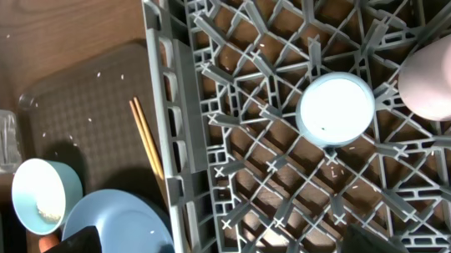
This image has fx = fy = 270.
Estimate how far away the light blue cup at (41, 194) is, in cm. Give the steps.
True size ≈ 12.1 cm
Edges: (22, 223), (63, 163)
Size in pixels = √((63 − 22)² + (223 − 163)²) = 73 px
Depth = focal length × true size / size in pixels = 270 × 12.1 / 73 = 44.8 cm
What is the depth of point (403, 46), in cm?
28.1
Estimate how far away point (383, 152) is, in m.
0.28
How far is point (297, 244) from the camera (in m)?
0.32
